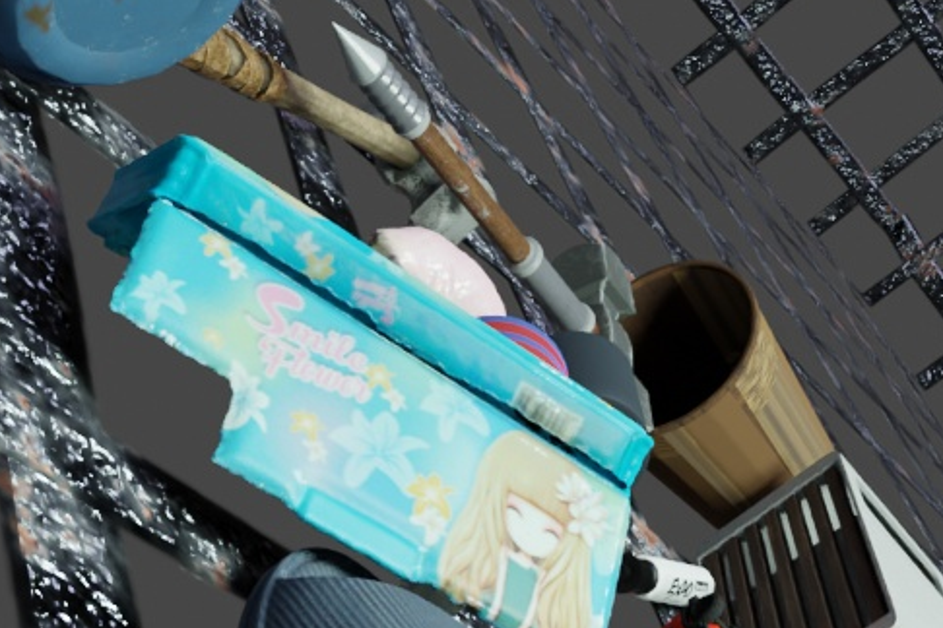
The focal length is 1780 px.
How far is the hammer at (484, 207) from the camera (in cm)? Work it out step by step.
Edge pixels: (336, 26), (649, 428)
Real span across the line of sight ≈ 29.1 cm
Span in the image = √((649 - 336)² + (428 - 26)²) = 509 px
Depth = focal length · real span / span in the image = 1780 · 29.1 / 509 = 101.8 cm
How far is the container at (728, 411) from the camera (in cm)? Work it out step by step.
Edge pixels: (644, 272), (762, 498)
Real span across the line of sight ≈ 16.9 cm
Span in the image = √((762 - 644)² + (498 - 272)²) = 255 px
Depth = focal length · real span / span in the image = 1780 · 16.9 / 255 = 118.0 cm
